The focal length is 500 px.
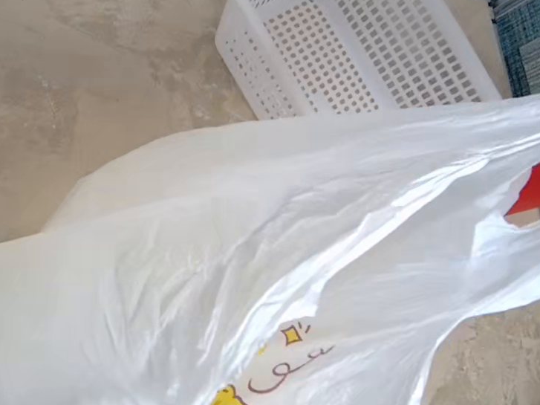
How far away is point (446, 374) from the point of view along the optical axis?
26.02 inches

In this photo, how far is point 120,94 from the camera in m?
0.49

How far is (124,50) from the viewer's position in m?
0.51

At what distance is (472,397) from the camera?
2.224ft

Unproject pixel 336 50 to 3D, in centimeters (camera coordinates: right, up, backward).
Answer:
(7.5, 18.4, -68.8)

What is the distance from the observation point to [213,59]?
57.2cm

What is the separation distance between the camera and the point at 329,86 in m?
0.67

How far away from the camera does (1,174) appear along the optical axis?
0.40 metres

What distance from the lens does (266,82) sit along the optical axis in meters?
0.52

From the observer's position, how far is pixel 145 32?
52.9 cm
